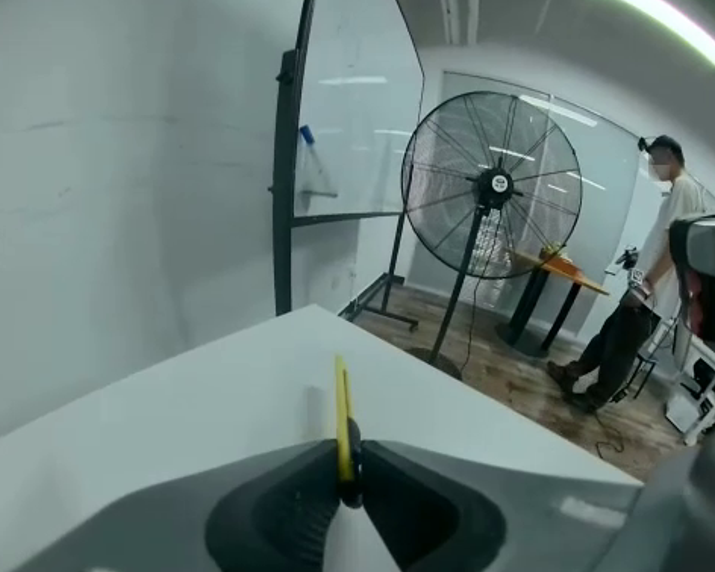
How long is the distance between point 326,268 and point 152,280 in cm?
87.9

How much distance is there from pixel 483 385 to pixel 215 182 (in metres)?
1.591

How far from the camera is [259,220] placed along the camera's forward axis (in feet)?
2.374

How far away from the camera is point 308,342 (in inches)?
8.31

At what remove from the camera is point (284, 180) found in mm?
386

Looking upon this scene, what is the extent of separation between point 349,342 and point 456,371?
1.273 metres

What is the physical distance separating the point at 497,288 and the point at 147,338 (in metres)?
2.661

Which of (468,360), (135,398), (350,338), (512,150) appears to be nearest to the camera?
(135,398)

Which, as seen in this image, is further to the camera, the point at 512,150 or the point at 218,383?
the point at 512,150

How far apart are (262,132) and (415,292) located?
205.2 cm

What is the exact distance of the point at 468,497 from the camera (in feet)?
0.150

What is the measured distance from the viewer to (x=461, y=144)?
2.711ft

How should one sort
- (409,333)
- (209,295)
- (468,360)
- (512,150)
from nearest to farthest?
(209,295)
(512,150)
(468,360)
(409,333)

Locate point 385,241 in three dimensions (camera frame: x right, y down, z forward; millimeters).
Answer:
(262, -421, 2154)

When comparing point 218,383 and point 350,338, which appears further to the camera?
point 350,338

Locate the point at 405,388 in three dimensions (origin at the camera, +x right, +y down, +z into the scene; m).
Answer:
(0.039, 0.081, 0.169)

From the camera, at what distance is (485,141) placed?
80.6 cm

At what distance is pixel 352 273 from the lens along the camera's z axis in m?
1.613

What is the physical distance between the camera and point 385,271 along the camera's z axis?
7.977ft

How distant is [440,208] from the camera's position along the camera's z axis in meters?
0.923

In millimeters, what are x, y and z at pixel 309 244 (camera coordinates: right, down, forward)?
(-215, -194, 1038)

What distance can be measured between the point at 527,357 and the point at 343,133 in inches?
76.95
